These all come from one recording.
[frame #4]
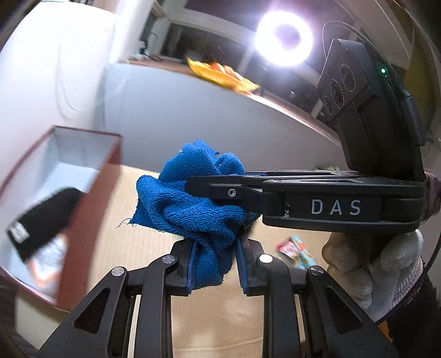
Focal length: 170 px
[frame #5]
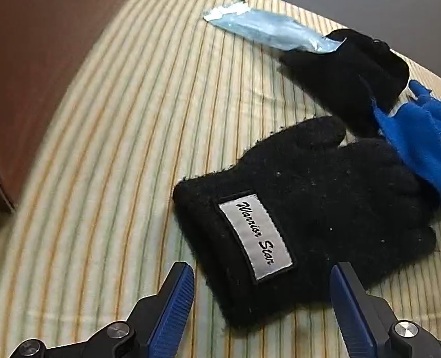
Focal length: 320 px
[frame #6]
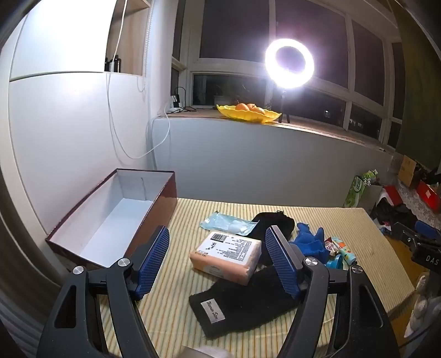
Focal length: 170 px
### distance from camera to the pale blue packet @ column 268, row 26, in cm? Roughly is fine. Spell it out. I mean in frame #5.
twenty-seven centimetres

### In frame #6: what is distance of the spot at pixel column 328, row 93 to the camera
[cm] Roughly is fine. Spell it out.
one hundred twenty-four centimetres

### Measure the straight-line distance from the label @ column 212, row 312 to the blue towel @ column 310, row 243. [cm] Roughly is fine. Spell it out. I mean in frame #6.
twenty-four centimetres

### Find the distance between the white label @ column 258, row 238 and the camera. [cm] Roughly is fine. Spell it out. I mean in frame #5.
fourteen centimetres

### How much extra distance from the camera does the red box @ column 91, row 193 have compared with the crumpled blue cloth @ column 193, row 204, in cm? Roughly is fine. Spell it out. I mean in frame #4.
seven centimetres

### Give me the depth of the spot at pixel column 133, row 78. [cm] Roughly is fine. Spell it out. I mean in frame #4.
forty-seven centimetres

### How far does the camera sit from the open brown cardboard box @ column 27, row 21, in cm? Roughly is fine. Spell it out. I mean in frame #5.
eleven centimetres

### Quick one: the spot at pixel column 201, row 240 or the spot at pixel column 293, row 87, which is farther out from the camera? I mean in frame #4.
the spot at pixel column 293, row 87

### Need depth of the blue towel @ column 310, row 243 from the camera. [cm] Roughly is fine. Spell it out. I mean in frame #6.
thirty-one centimetres

